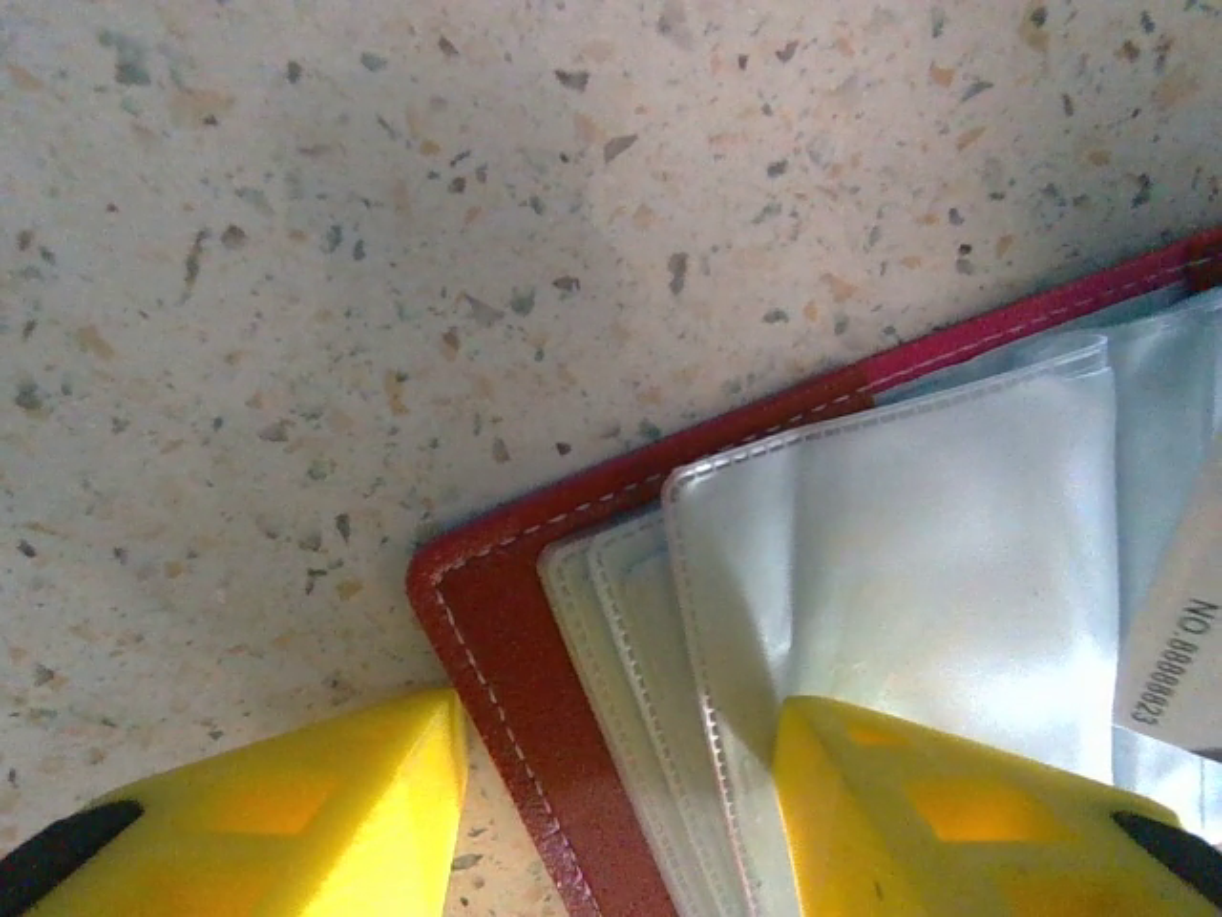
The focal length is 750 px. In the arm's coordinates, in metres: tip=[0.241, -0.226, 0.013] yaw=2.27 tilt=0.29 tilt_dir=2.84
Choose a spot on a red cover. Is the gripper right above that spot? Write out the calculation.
Red cover: at (478, 597)
Where the gripper would land: (621, 730)
Error right in the image ≈ -0.016 m
Error up in the image ≈ 0.020 m
Image right, in the arm's axes = (cos(yaw), sin(yaw)) = (cos(2.27), sin(2.27)) = (-0.644, 0.765)
Image up, in the arm's axes = (-sin(yaw), cos(yaw)) = (-0.765, -0.644)
Move = error right × image right + error up × image up = -0.016 × (-0.644, 0.765) + 0.020 × (-0.765, -0.644) = (-0.005, -0.025) m
New position = tip + move = (0.241, -0.226) + (-0.005, -0.025) = (0.236, -0.251) m
Distance to move = √((-0.005)² + (-0.025)²) = 0.025 m
Lined up (within 0.02 m)? 0.025 ≥ 0.02, so no
